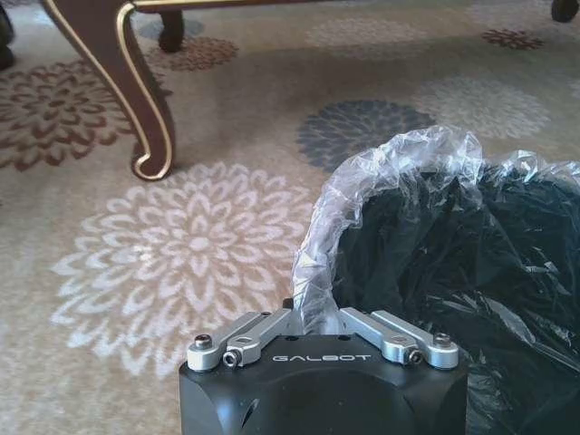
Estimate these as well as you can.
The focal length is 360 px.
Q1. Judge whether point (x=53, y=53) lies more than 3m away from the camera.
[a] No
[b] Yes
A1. a

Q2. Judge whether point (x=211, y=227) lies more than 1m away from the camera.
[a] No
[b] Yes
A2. a

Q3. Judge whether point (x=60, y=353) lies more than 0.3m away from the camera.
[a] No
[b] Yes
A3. b

